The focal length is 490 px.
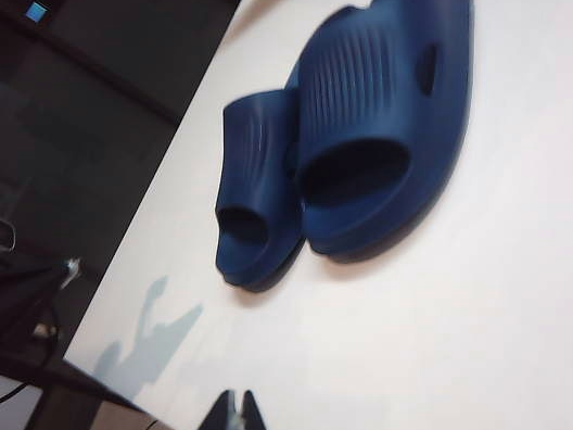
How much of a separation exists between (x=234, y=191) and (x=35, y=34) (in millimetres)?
2605

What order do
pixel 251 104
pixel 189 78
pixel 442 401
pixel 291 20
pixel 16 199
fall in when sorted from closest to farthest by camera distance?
pixel 442 401 < pixel 251 104 < pixel 291 20 < pixel 16 199 < pixel 189 78

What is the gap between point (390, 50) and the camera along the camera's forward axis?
29.0 cm

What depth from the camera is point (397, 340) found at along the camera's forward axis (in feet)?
0.835

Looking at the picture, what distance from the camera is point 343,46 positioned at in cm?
30.7

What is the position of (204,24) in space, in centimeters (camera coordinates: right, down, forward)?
(-51.7, -120.2, 310.8)

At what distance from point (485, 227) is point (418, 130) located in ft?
0.215

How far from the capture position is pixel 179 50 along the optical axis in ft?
9.788

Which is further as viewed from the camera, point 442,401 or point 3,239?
point 3,239

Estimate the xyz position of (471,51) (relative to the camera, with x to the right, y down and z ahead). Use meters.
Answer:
(0.121, -0.107, 0.325)

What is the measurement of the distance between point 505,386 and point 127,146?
2746 mm

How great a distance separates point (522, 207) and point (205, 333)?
281 mm

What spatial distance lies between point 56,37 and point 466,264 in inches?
110.54

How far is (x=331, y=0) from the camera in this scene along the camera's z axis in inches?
23.04

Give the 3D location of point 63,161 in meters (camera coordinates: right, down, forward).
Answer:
(-1.139, -0.275, 2.522)

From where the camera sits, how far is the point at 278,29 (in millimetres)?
696

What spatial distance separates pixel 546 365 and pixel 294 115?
0.246 m

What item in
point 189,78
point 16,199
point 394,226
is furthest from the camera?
point 189,78

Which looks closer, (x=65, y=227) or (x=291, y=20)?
(x=291, y=20)

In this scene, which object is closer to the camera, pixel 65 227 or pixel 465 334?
pixel 465 334

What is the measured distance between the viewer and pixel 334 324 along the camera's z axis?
0.299m

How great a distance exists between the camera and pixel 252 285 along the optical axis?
14.61 inches

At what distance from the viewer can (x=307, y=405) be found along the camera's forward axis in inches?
11.16
